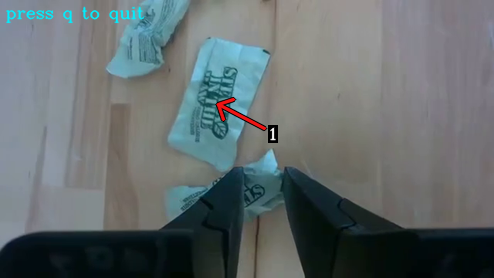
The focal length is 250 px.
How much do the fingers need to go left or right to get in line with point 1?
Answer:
left 2.3 centimetres
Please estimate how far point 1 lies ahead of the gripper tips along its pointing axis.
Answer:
1.9 centimetres
